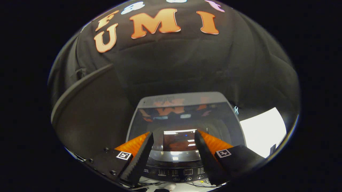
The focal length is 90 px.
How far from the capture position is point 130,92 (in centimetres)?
77.2

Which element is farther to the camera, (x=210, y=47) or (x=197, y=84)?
(x=197, y=84)

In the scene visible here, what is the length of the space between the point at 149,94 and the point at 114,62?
49.7 cm

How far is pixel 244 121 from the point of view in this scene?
36.55 inches

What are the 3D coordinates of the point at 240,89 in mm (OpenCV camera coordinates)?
(780, -106, 775)

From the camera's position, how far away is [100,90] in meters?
0.170

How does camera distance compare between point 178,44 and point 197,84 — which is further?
point 197,84

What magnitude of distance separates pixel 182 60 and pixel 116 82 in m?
0.523

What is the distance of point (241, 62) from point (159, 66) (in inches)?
31.17

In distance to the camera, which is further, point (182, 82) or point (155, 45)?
point (182, 82)

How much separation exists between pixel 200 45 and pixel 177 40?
0.605 feet

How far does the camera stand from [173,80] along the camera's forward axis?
710 millimetres

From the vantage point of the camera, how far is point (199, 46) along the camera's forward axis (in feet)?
1.727

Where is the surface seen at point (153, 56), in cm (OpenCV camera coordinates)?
(-15.6, -35.6, 57.4)

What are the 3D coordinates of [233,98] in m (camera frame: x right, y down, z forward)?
(0.732, 0.009, 0.862)

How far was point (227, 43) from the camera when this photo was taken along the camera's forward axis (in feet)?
1.553

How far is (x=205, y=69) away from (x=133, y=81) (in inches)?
25.24

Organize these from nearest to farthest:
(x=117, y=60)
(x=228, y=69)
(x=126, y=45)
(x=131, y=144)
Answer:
(x=131, y=144), (x=126, y=45), (x=117, y=60), (x=228, y=69)

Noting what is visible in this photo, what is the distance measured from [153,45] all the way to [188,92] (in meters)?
0.558

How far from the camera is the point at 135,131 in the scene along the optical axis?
0.244 metres

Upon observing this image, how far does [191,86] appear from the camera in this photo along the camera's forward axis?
2.468 ft

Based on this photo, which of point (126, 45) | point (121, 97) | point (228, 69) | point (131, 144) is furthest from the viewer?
point (228, 69)

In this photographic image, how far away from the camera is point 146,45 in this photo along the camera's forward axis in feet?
1.663
